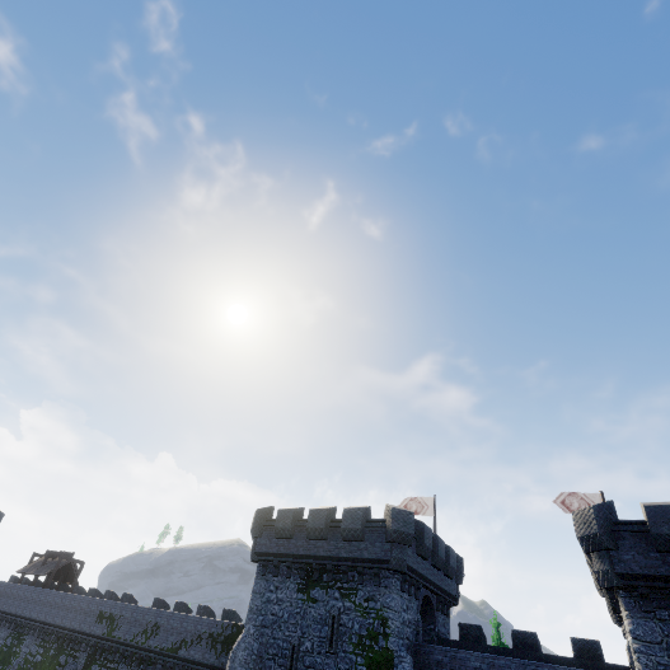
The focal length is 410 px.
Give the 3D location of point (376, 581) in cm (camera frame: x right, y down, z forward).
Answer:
(220, 1386, 2214)

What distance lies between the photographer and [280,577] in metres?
25.0

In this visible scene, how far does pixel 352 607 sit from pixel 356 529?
3.93m

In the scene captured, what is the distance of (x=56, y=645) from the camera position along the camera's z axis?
33995mm

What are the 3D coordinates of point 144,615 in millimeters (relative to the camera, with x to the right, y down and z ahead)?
(-15573, 23087, 31008)

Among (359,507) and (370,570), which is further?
(359,507)

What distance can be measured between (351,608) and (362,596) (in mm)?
885

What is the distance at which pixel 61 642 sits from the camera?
33836 millimetres

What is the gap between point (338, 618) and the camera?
2192 cm

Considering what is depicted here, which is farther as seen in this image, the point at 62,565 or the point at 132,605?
the point at 62,565

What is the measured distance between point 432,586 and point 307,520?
8.78 meters

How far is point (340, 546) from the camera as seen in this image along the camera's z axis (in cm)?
2403

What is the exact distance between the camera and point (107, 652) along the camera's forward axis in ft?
101

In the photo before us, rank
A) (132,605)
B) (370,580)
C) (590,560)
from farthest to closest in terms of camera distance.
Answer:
(132,605) > (370,580) > (590,560)

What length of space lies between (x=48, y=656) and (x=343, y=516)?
3298 cm

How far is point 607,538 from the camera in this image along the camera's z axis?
18399 millimetres

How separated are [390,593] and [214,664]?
47.9 feet

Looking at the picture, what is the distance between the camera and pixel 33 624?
119ft

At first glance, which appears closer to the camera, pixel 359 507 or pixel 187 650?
pixel 359 507

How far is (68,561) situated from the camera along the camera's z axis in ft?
139

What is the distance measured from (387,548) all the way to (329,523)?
4167 millimetres

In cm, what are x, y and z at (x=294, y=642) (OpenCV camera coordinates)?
(-240, 1757, 2211)

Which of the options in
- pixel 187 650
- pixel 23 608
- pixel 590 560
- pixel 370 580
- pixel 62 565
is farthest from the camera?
pixel 62 565
